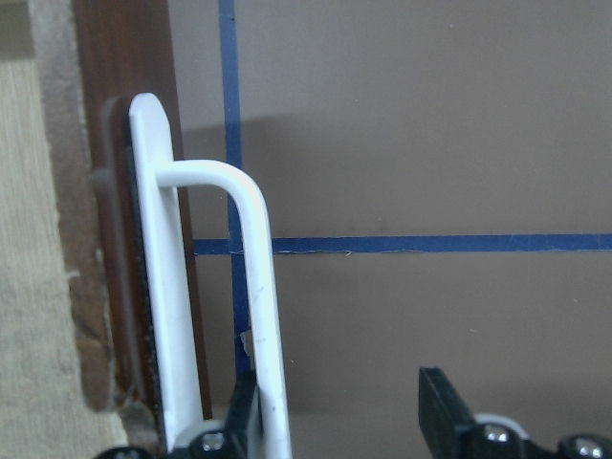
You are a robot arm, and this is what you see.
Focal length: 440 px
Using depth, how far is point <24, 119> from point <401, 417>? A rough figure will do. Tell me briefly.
~25 centimetres
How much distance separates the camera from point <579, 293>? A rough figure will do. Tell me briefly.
Roughly 25 centimetres from the viewpoint.
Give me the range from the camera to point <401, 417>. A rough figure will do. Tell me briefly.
Point <401, 417> sits about 27 centimetres away.
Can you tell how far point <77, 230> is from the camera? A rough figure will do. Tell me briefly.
I'd say 11 centimetres.
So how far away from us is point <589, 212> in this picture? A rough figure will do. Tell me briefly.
Looks like 25 centimetres.
